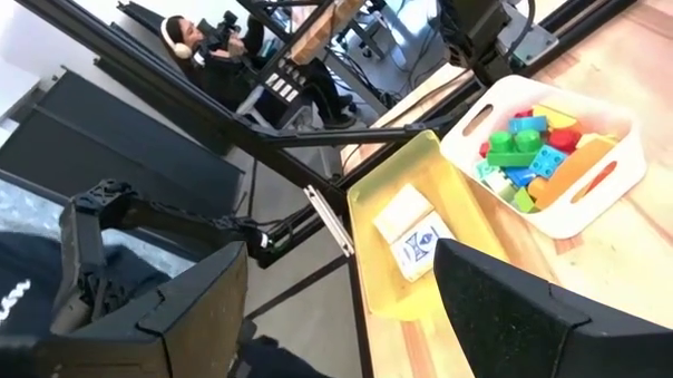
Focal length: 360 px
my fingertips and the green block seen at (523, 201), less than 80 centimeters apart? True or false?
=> true
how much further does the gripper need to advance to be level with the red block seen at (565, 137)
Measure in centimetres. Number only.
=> 33.0
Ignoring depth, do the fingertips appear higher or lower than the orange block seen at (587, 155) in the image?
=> lower
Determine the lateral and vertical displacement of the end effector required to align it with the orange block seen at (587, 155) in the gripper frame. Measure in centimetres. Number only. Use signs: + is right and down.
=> (+26.5, +3.2)
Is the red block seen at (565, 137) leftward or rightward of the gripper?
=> right
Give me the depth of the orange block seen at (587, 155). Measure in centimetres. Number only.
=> 36.3
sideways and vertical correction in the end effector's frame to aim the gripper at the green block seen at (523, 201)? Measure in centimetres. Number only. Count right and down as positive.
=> (+23.9, +10.0)
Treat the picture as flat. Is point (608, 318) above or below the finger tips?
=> below
